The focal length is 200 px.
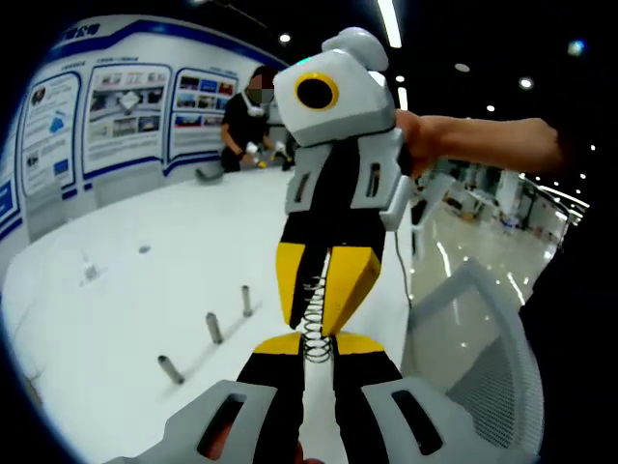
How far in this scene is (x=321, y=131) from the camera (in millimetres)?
127

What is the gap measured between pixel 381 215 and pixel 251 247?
42.8 centimetres

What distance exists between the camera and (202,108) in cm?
179.6

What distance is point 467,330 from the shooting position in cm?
22.2

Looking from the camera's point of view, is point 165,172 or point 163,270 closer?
point 163,270

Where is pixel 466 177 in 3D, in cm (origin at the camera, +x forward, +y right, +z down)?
(465.6, 461.1, -177.0)

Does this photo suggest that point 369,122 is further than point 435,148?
No

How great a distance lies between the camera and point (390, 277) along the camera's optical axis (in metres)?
0.446

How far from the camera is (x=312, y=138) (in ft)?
0.444

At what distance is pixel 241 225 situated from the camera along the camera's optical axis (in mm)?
588

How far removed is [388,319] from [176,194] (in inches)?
37.68

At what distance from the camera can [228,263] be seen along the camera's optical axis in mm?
414

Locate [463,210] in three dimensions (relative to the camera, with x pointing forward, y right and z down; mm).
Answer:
(4188, 3892, -680)

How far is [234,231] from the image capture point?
54.8 centimetres

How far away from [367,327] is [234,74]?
2.965 meters

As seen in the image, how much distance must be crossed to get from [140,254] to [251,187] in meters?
0.708

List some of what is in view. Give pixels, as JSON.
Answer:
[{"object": "small coiled metal spring", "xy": [314, 324]}]

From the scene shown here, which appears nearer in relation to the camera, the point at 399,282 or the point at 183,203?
the point at 399,282
